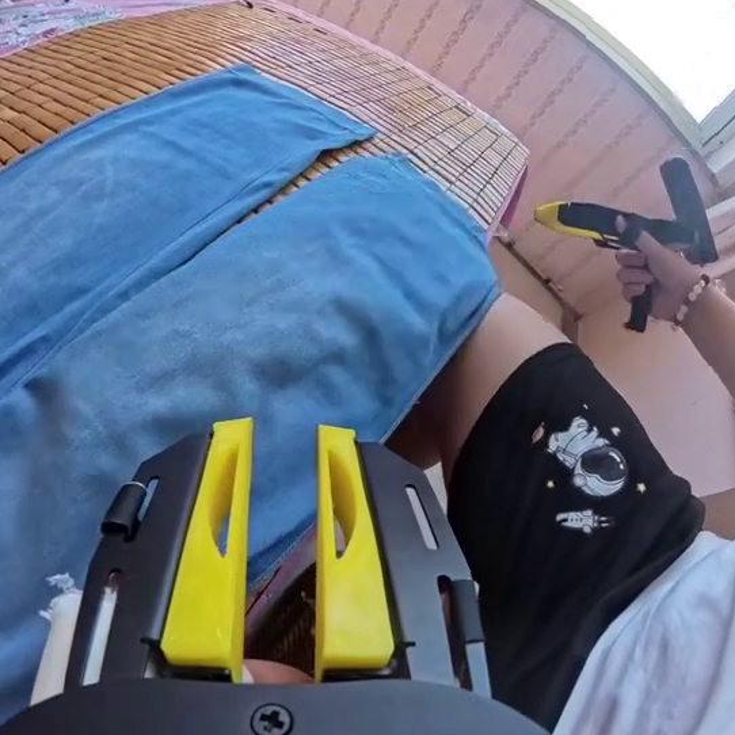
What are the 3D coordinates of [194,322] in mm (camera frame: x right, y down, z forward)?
(-137, -40, 287)

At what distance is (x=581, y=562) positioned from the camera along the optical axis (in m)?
0.250

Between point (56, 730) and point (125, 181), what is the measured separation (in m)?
0.449

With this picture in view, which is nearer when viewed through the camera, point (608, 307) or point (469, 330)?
point (469, 330)

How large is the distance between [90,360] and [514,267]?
5.905 ft

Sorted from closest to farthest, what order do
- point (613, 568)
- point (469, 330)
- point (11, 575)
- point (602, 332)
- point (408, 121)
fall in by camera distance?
point (11, 575), point (613, 568), point (469, 330), point (408, 121), point (602, 332)

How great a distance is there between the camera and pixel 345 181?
0.472m

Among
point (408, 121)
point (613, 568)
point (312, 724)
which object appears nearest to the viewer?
point (312, 724)

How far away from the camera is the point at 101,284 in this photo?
0.266 m

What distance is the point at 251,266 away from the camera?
1.110 ft

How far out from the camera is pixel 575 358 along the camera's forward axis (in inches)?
14.66

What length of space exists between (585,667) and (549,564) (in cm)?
8.5

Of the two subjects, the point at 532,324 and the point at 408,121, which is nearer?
the point at 532,324

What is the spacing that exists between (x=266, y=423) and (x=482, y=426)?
212 millimetres

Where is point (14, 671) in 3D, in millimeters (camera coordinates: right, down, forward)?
(-215, 189, 116)

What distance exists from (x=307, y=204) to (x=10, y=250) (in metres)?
0.315

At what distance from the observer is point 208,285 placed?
1.011 ft

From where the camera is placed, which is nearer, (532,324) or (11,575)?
(11,575)

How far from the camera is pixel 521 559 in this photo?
27.6 centimetres

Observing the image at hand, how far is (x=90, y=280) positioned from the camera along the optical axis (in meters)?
0.265

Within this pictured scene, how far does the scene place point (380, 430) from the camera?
12.58 inches

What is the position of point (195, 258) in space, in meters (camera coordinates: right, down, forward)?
(-0.150, -0.103, 0.316)

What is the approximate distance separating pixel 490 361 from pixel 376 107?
54.5 centimetres
